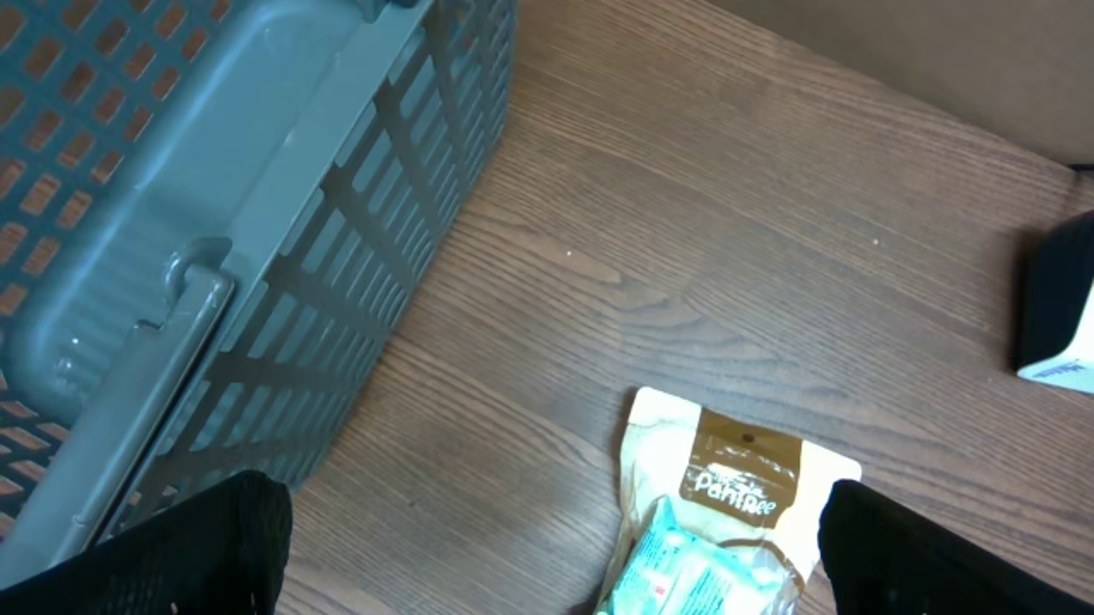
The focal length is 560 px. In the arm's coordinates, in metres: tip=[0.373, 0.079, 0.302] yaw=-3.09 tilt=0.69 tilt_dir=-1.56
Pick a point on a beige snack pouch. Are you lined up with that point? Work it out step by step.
Beige snack pouch: pixel (742, 479)
Where the gripper would land if lowered straight down: (532, 455)
Gap right in the image ≈ 0.135 m
Gap up in the image ≈ -0.013 m
Image right, in the arm's axes = (cos(yaw), sin(yaw)) = (cos(-3.09), sin(-3.09)) = (-0.999, -0.052)
Image up, in the arm's axes = (-sin(yaw), cos(yaw)) = (0.052, -0.999)
Move = gap right · image right + gap up · image up = 0.135 · (-0.999, -0.052) + (-0.013) · (0.052, -0.999) = (-0.136, 0.006) m
Target = tip + move = (0.373, 0.079) + (-0.136, 0.006) = (0.237, 0.085) m
Length of the move = √((-0.136)² + 0.006²) = 0.136 m
Lined up (within 0.02 m)? 0.136 ≥ 0.02, so no
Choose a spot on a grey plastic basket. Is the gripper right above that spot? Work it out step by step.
Grey plastic basket: pixel (248, 142)
Where the gripper would land if lowered straight down: (532, 455)
Gap right in the image ≈ -0.223 m
Gap up in the image ≈ 0.233 m
Image right, in the arm's axes = (cos(yaw), sin(yaw)) = (cos(-3.09), sin(-3.09)) = (-0.999, -0.052)
Image up, in the arm's axes = (-sin(yaw), cos(yaw)) = (0.052, -0.999)
Move = gap right · image right + gap up · image up = -0.223 · (-0.999, -0.052) + 0.233 · (0.052, -0.999) = (0.235, -0.221) m
Target = tip + move = (0.373, 0.079) + (0.235, -0.221) = (0.608, -0.142) m
Length of the move = √(0.235² + (-0.221)²) = 0.323 m
Lined up (within 0.02 m)? 0.323 ≥ 0.02, so no
